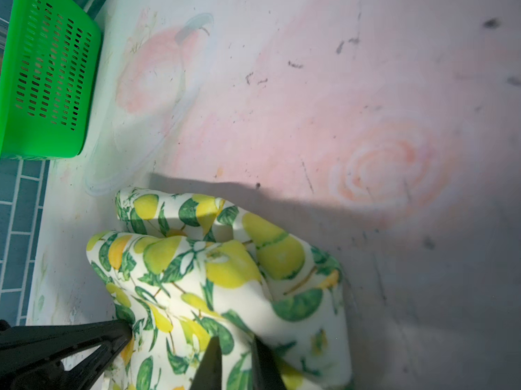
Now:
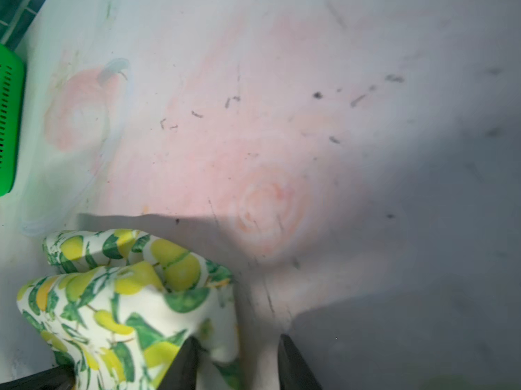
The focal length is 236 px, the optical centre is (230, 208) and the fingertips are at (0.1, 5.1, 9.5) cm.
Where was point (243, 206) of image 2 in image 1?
[351, 170]
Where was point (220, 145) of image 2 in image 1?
[325, 98]
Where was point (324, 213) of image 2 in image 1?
[485, 181]
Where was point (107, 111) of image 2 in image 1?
[183, 70]
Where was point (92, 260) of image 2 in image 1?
[165, 223]
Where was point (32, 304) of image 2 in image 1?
[103, 259]
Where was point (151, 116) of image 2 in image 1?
[235, 71]
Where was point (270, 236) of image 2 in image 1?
[391, 206]
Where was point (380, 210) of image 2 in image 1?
out of view
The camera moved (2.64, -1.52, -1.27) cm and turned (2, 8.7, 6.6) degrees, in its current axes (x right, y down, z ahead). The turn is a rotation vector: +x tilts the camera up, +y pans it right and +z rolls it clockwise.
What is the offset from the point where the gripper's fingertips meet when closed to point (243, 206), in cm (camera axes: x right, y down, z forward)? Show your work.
In image 1: (351, 170)
Lens distortion: small
With the camera's turn undone = (351, 170) rotated by (-2, -8.7, -6.6) degrees = (304, 170)
Parallax in x = 304 − 243 = 61 px
Pixels from centre = 304 − 230 = 74 px
Depth = (focal length × move right − pixels from centre × move ahead) / parallax = (236 × 2.64 − 74 × (-1.27)) / 61 = (623.04 − (-93.98)) / 61 = 717.02 / 61 = 11.8 cm
Right of the camera = (x − centre x) × depth / focal length = (243 − 230) × 11.8 / 236 = 0.7 cm
Down from the camera = (y − centre y) × depth / focal length = (206 − 208) × 11.8 / 236 = -0.1 cm
Offset = (right, down, depth) − fingertips = (0.7, -0.1, 11.8) − (0.1, 5.1, 9.5) = (0.6, -5.2, 2.3) cm
Is that point where the fingertips would close? no
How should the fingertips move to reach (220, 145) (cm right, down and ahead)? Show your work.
In image 1: (325, 98)
Lens distortion: small
With the camera's turn undone = (325, 98) rotated by (-2, -8.7, -6.6) degrees = (273, 105)
Parallax in x = 273 − 220 = 53 px
Pixels from centre = 273 − 230 = 43 px
Depth = (focal length × move right − pixels from centre × move ahead) / parallax = (236 × 2.64 − 43 × (-1.27)) / 53 = (623.04 − (-54.61)) / 53 = 677.65 / 53 = 12.8 cm
Right of the camera ≈ -0.5 cm
Down from the camera ≈ -3.2 cm
Offset = (right, down, depth) − fingertips = (-0.5, -3.2, 12.8) − (0.1, 5.1, 9.5) = (-0.6, -8.3, 3.3) cm
Is that point where the fingertips would close? no
